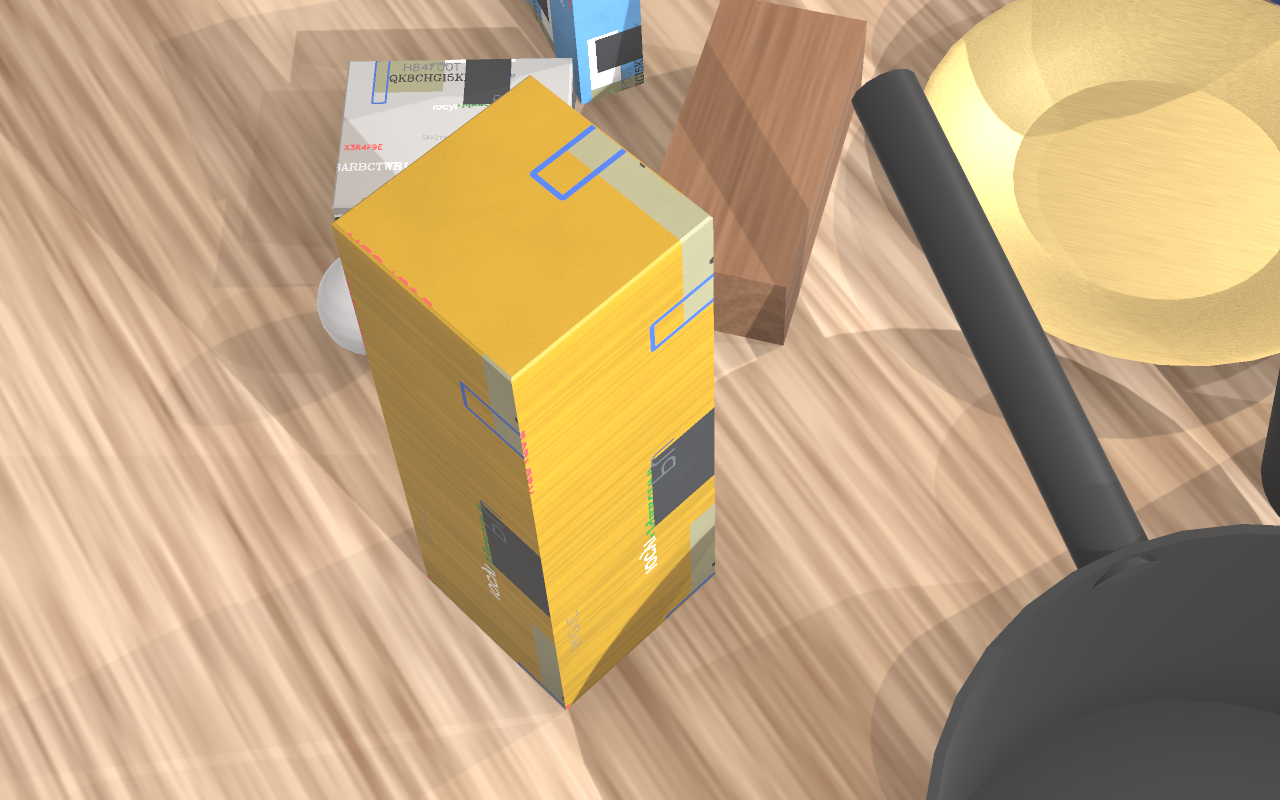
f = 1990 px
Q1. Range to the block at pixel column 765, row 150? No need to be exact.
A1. About 744 millimetres

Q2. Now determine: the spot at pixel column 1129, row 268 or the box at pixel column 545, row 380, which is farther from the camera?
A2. The spot at pixel column 1129, row 268

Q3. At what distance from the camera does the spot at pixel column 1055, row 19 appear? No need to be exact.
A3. About 802 millimetres

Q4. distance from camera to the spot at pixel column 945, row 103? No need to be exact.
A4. About 778 millimetres

